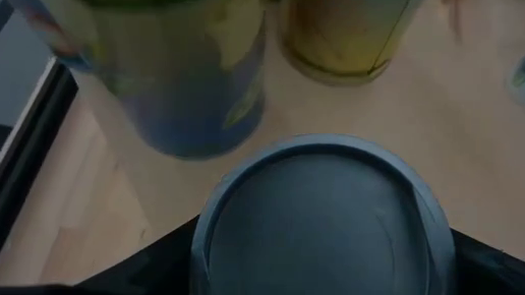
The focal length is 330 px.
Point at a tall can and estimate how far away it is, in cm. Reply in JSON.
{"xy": [343, 22], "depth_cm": 13.5}
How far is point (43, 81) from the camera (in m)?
0.303
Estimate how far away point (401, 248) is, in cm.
8.6
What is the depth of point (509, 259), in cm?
7.3
